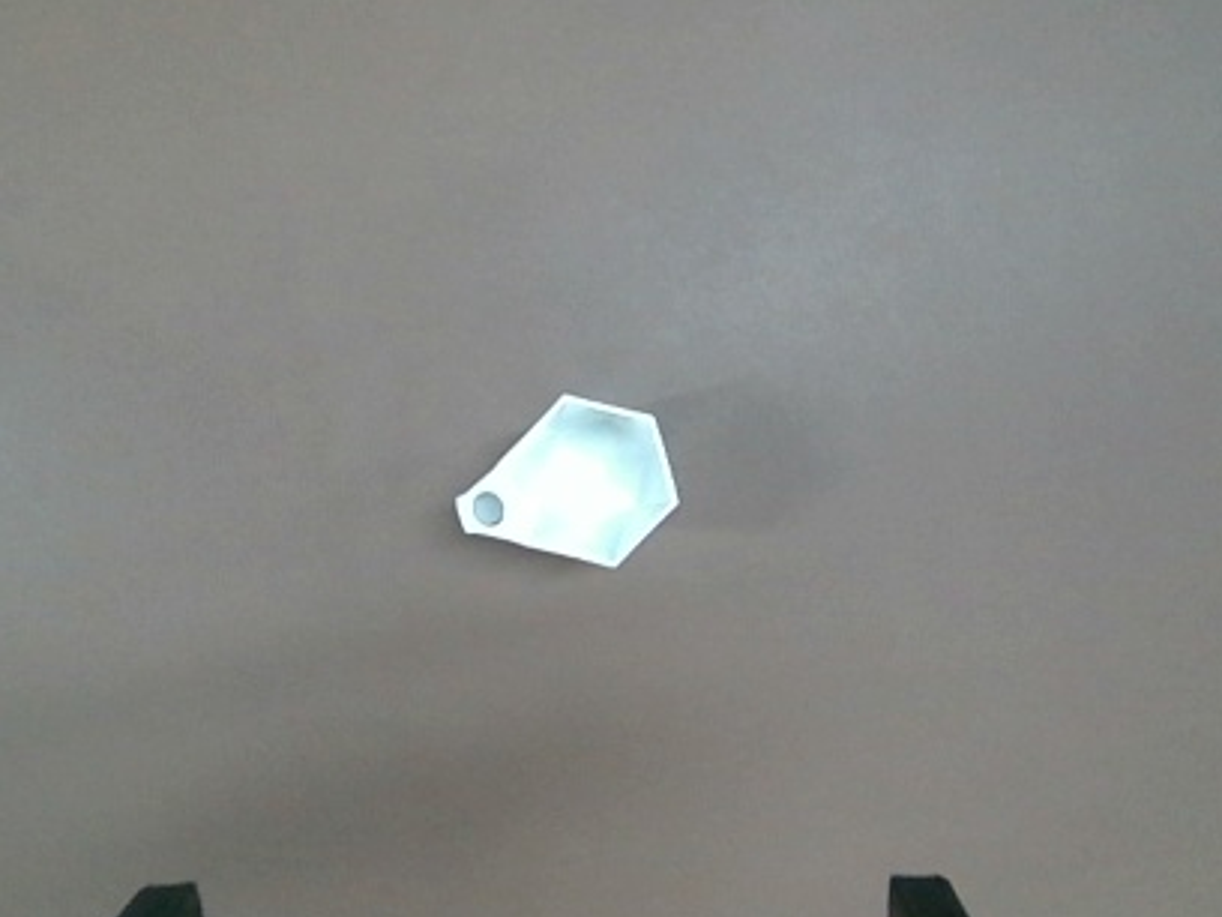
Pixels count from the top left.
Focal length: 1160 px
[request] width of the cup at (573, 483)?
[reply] approximately 10.0 cm
